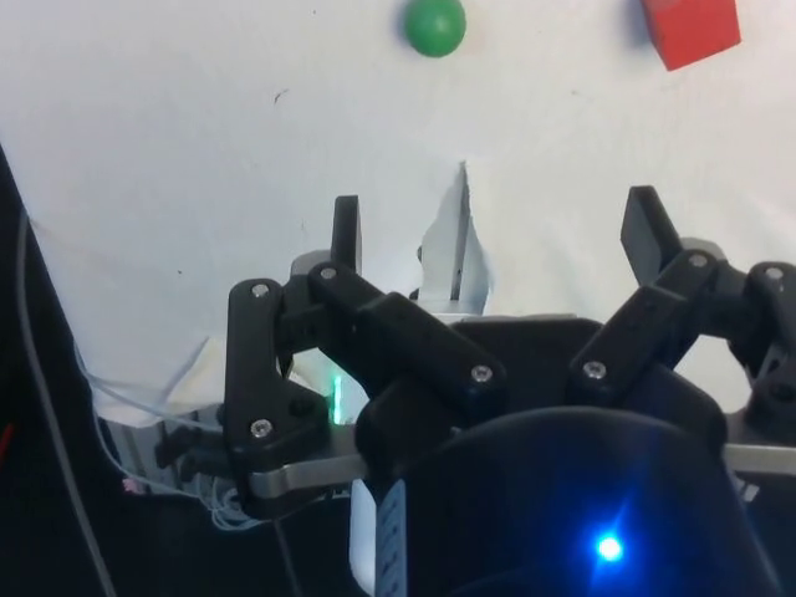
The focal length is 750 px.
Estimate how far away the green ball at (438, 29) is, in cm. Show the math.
Physical span ≈ 4.5 cm
Edges: (401, 29), (465, 29)
Span in the image = 465 − 401 = 64 px
Distance from the camera = focal length × physical span / span in the image = 750 × 4.5 / 64 = 52.7 cm
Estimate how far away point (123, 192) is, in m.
0.650
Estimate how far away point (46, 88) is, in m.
0.582
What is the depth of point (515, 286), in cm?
72.3
